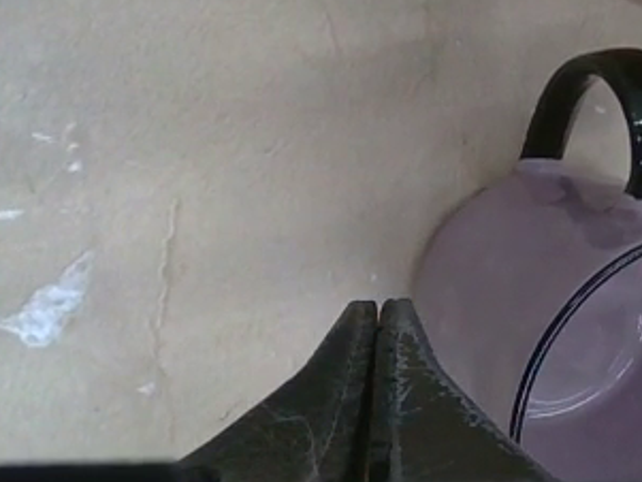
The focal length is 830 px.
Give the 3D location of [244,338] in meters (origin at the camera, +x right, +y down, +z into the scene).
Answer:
(-0.021, 0.027, 0.243)

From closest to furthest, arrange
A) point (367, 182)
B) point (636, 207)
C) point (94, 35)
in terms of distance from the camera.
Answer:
point (636, 207)
point (94, 35)
point (367, 182)

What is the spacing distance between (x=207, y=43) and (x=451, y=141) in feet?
0.240

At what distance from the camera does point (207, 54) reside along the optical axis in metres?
0.221

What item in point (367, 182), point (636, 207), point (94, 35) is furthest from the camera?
point (367, 182)

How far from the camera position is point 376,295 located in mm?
246

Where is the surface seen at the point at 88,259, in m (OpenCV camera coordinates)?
(-0.061, 0.004, 0.230)

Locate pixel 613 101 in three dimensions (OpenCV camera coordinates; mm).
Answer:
(89, -42, 242)

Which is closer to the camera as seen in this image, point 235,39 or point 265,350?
point 235,39

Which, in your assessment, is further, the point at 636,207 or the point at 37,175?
the point at 37,175

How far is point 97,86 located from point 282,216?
59mm

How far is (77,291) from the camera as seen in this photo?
0.232 m

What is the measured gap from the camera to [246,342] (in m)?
0.243

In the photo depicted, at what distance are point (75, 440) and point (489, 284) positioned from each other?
12.5 cm

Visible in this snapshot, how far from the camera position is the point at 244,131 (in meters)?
0.227

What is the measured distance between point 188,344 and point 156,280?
21 mm

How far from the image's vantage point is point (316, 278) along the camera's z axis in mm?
241

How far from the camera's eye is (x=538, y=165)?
22.2 cm

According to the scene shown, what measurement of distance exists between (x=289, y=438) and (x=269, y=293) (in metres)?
0.153

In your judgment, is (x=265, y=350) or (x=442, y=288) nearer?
(x=442, y=288)

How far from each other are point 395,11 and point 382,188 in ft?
0.164

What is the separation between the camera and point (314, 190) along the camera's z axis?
235 mm

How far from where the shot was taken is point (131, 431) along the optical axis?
24.4cm
